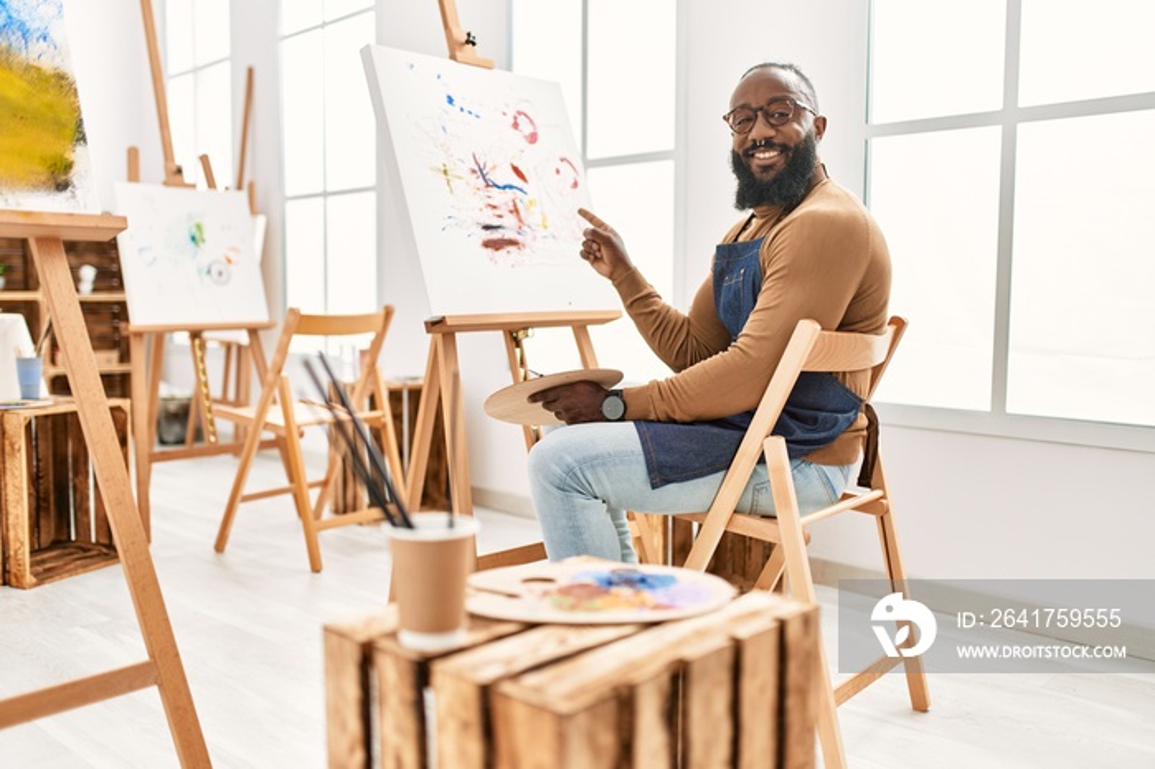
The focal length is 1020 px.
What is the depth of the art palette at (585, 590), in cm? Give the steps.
Edges: (466, 590), (737, 590)
Physical span ~ 32.0 cm
Apparent span = 737 - 466 = 271 px
Distance from the camera = focal length * physical span / apparent span = 1020 * 32.0 / 271 = 120.4 cm
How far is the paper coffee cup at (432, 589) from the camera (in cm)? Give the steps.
Edges: (434, 512), (418, 649)
Physical span ~ 14.0 cm
Apparent span = sqrt((434 - 418)**2 + (649 - 512)**2) = 138 px
Distance from the camera = focal length * physical span / apparent span = 1020 * 14.0 / 138 = 103.5 cm
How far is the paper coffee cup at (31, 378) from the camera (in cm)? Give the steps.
Edges: (28, 356), (32, 401)
Physical span ~ 14.2 cm
Apparent span = sqrt((32 - 28)**2 + (401 - 356)**2) = 45 px
Distance from the camera = focal length * physical span / apparent span = 1020 * 14.2 / 45 = 321.9 cm
